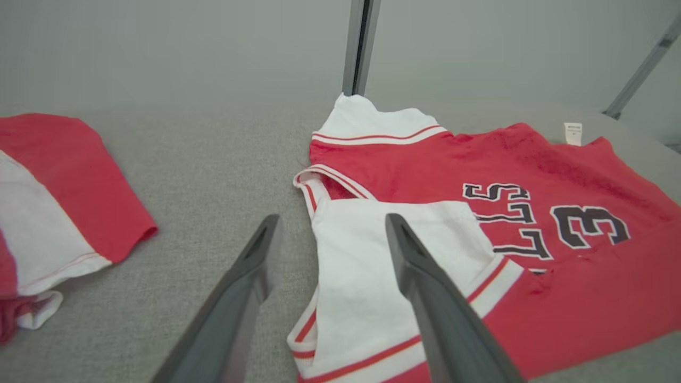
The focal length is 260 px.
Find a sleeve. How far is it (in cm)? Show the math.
Position in the image: (601, 306)
Edges: (578, 258), (610, 352)
Span in pixels = sqrt((610 - 578)^2 + (352 - 258)^2) = 99 px
True span: about 6.6 cm
Depth = focal length * true span / span in pixels = 260 * 6.6 / 99 = 17.3 cm
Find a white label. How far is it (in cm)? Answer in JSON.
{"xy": [573, 126], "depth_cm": 32.9}
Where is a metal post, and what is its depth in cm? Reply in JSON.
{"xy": [358, 55], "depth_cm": 66.6}
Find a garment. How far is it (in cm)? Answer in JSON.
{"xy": [76, 219], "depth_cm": 17.2}
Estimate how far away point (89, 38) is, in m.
0.511
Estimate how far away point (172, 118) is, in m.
0.312
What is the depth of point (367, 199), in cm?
20.7
